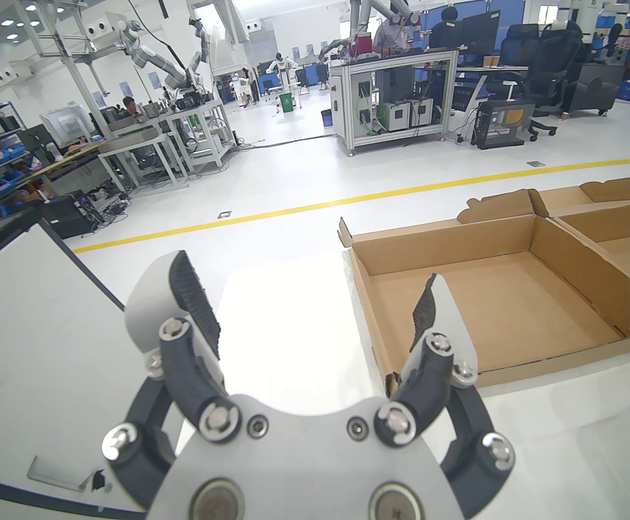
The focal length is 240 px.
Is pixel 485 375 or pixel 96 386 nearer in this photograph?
pixel 485 375

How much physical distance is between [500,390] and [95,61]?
6305mm

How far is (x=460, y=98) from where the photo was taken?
263.2cm

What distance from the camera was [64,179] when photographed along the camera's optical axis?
257.1cm

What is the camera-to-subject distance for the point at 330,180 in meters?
2.427

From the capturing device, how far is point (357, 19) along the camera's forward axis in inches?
100.62

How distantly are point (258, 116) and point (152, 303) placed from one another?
6.400 m

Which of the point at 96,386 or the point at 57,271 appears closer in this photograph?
the point at 57,271

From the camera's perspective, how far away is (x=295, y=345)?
0.338 metres

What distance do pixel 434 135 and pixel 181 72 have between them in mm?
3294

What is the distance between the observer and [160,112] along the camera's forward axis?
3.201m

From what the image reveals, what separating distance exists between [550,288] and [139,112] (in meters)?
4.977

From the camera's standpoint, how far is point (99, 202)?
310.5 cm

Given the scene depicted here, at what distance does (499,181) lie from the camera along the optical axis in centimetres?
190.1

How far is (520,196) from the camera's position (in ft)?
1.302

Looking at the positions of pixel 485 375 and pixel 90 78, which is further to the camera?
pixel 90 78

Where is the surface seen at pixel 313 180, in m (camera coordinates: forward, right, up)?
(2.499, 0.069, 0.873)

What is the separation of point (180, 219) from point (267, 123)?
3.581m

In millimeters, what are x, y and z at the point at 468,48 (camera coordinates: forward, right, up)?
(2251, 1696, 2254)

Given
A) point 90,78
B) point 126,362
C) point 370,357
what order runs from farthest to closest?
point 90,78, point 126,362, point 370,357

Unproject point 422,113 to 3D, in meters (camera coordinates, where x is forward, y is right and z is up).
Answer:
(2.713, 1.368, 1.778)

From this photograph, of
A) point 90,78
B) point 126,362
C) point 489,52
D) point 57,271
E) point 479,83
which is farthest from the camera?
point 90,78

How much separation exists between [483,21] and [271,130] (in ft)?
11.383
